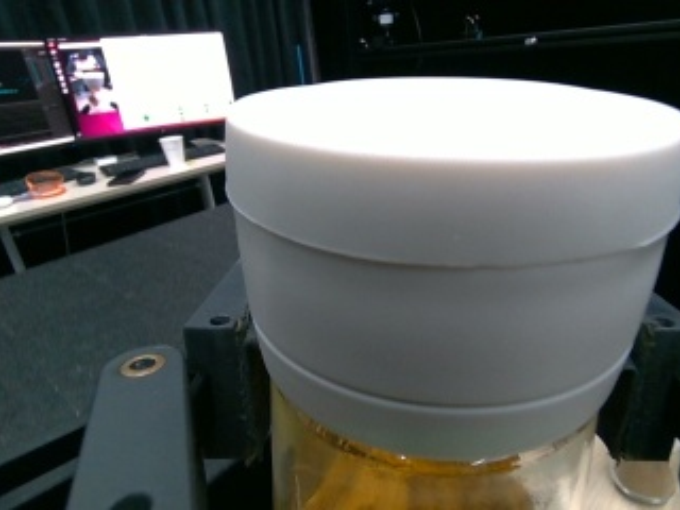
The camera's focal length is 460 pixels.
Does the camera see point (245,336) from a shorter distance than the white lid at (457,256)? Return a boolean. False
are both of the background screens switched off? no, they're both lit up.
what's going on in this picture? a dark gripper is around a container with a big white lid and something amber-coloured below it, with a desk, lit screens and dark curtains in the background.
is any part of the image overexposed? yes, the top of the white lid is blown out by bright light.
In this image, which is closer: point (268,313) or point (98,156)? Point (268,313) is nearer.
